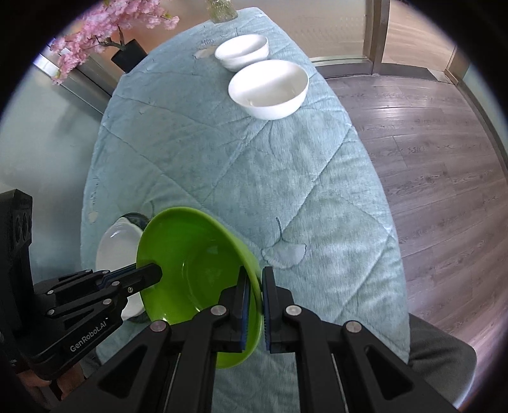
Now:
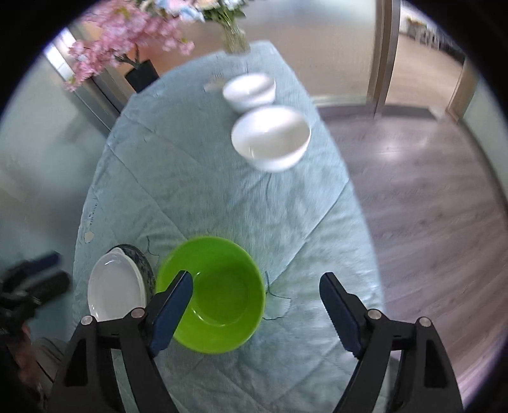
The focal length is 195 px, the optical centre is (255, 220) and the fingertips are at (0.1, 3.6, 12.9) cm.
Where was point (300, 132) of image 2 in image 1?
[298, 80]
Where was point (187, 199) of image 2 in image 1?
[189, 157]
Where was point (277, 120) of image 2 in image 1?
[273, 71]
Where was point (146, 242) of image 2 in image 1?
[151, 207]
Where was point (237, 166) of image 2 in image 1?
[237, 119]
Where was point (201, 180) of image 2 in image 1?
[202, 137]
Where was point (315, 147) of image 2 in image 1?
[315, 94]
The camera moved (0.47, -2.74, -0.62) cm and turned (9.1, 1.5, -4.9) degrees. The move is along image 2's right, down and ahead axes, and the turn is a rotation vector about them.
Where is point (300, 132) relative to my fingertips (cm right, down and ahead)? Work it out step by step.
Match in image 1: (298, 80)
Lens distortion: too large to triangulate
Estimated depth ~ 26.4 cm
Right of the camera ~ 6.7 cm
Down from the camera ~ -13.0 cm
From the fingertips = (right, down, depth) - fingertips = (6.7, -13.0, 26.4) - (0.1, 3.6, 12.9) = (6.6, -16.6, 13.5) cm
Between the fingers? no
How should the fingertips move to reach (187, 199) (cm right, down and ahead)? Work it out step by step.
Match in image 1: (189, 157)
Lens distortion: too large to triangulate
Estimated depth ~ 29.7 cm
Right of the camera ~ -10.8 cm
Down from the camera ~ -3.3 cm
From the fingertips = (right, down, depth) - fingertips = (-10.8, -3.3, 29.7) - (0.1, 3.6, 12.9) = (-10.9, -6.9, 16.8) cm
Between the fingers? no
